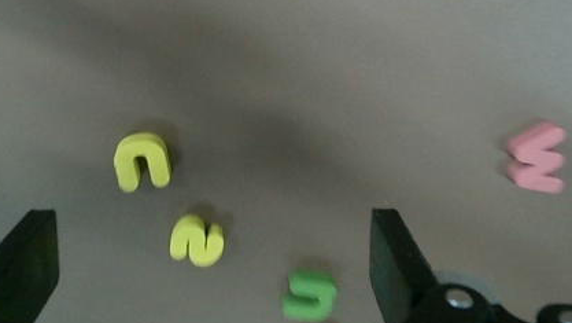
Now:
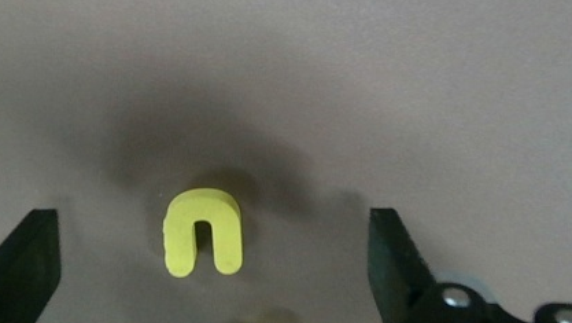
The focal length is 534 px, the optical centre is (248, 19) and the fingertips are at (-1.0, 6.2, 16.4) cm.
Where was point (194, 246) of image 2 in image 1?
[136, 172]
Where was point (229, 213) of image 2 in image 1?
[158, 151]
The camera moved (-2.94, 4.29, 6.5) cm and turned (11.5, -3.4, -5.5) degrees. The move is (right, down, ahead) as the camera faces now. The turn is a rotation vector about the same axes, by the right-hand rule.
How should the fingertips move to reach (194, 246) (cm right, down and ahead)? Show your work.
In image 1: (136, 172)
Lens distortion: small
With the camera's turn undone = (136, 172) rotated by (-11.5, 3.4, 5.5) degrees = (141, 283)
Shift in x = 141 − 194 = -53 px
Pixels from centre = 141 − 248 = -107 px
Depth = (focal length × move right − pixels from centre × move ahead) ÷ shift = (534 × (-2.94) − (-107) × 6.5) ÷ (-53) = (-1569.96 − (-695.5)) ÷ (-53) = -874.46 ÷ (-53) = 16.5 cm
Right of the camera = (x − centre x) × depth ÷ focal length = (194 − 248) × 16.5 ÷ 534 = -1.7 cm
Down from the camera = (y − centre y) × depth ÷ focal length = (246 − 19) × 16.5 ÷ 534 = 7.0 cm
Offset = (right, down, depth) − fingertips = (-1.7, 7.0, 16.5) − (-1.0, 6.2, 16.4) = (-0.7, 0.8, 0.1) cm
Would closing now pinch that exact spot? yes
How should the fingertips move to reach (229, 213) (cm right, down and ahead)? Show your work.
In image 1: (158, 151)
Lens distortion: small
With the camera's turn undone = (158, 151) rotated by (-11.5, 3.4, 5.5) degrees = (167, 262)
Shift in x = 167 − 229 = -62 px
Pixels from centre = 167 − 248 = -81 px
Depth = (focal length × move right − pixels from centre × move ahead) ÷ shift = (534 × (-2.94) − (-81) × 6.5) ÷ (-62) = (-1569.96 − (-526.5)) ÷ (-62) = -1043.46 ÷ (-62) = 16.8 cm
Right of the camera = (x − centre x) × depth ÷ focal length = (229 − 248) × 16.8 ÷ 534 = -0.6 cm
Down from the camera = (y − centre y) × depth ÷ focal length = (213 − 19) × 16.8 ÷ 534 = 6.1 cm
Offset = (right, down, depth) − fingertips = (-0.6, 6.1, 16.8) − (-1.0, 6.2, 16.4) = (0.4, -0.1, 0.4) cm
Would closing now pinch that exact spot? yes
